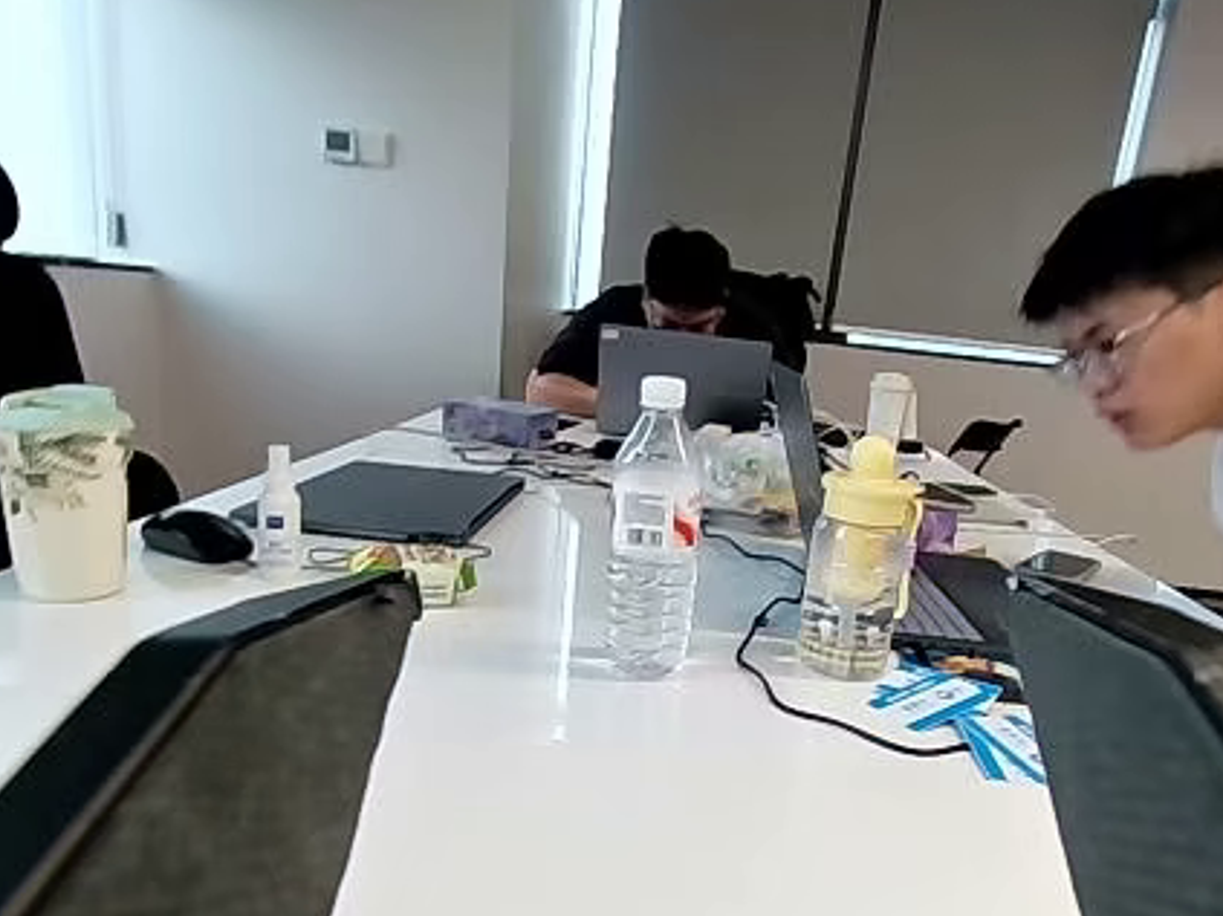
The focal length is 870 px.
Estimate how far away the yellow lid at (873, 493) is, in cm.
69.6
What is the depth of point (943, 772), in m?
0.569
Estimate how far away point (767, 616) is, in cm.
81.6
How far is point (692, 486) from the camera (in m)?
0.633
